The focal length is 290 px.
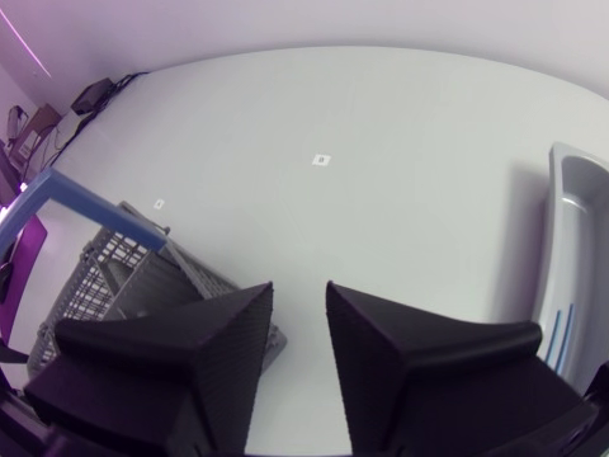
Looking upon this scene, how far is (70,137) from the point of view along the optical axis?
2.354ft

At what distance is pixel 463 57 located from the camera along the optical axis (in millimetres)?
337

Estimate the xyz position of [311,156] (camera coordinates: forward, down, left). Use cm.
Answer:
(32.6, -8.3, -0.8)

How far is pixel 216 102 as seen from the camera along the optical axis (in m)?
0.454

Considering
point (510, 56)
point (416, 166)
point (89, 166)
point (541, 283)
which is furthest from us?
point (89, 166)

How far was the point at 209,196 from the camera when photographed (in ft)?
1.135

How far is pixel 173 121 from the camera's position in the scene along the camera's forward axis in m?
0.474

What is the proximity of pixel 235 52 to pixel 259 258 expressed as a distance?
0.510 metres

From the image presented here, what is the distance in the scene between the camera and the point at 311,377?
8.52 inches

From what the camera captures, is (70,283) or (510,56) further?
(510,56)

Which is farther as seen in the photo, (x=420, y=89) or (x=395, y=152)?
(x=420, y=89)

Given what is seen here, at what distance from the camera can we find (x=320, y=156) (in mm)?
322

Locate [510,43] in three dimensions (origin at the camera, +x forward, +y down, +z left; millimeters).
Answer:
(289, -278, -319)

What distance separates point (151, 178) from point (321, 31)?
0.390m

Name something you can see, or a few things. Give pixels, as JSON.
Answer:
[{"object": "organizer", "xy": [589, 254]}]

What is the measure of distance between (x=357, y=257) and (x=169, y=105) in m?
0.502

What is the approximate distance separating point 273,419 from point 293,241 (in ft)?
0.553

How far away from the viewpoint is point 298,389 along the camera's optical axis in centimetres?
21.4
